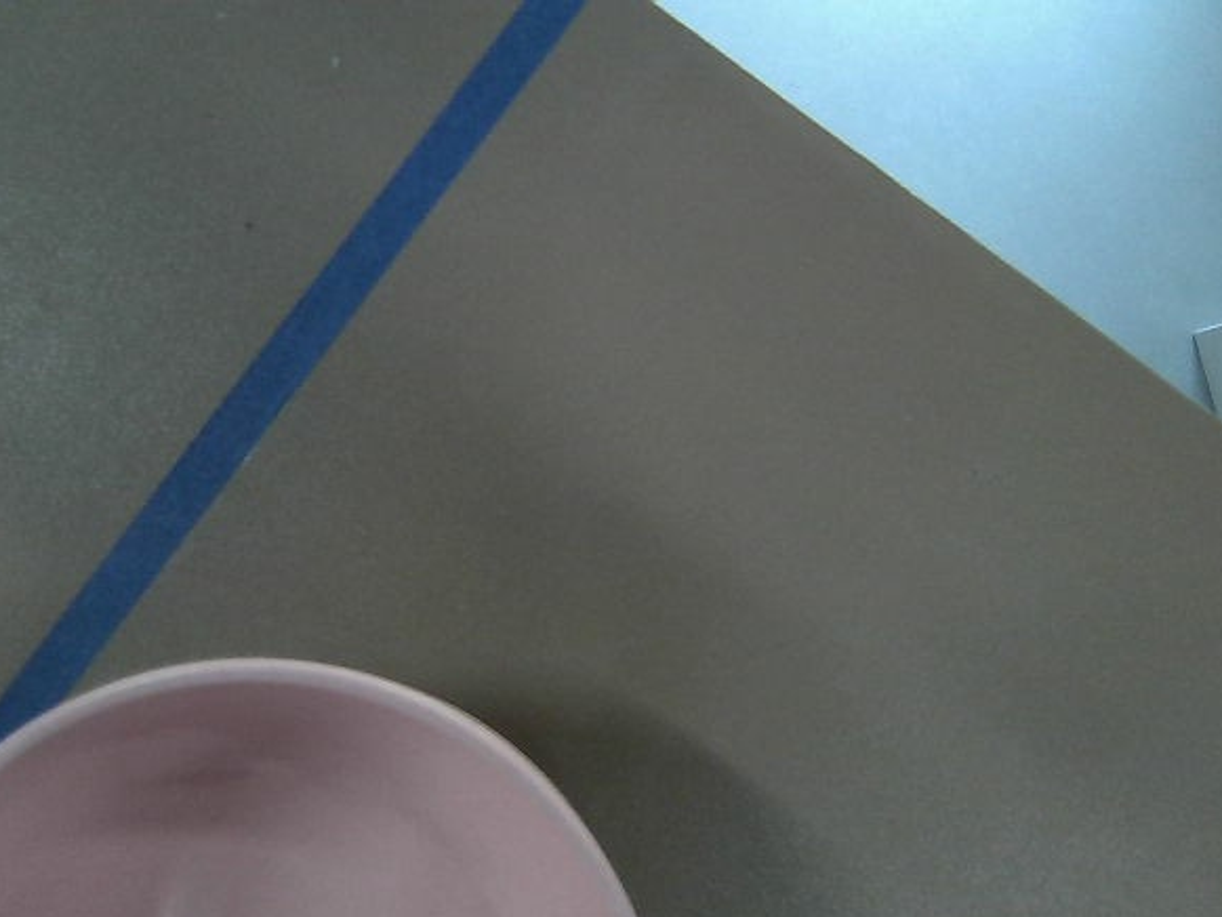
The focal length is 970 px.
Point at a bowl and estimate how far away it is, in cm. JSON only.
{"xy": [247, 840], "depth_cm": 18.5}
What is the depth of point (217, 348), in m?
0.190
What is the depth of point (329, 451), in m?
0.190
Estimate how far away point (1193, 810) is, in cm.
19.0
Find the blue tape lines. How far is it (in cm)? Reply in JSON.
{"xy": [289, 356], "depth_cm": 19.0}
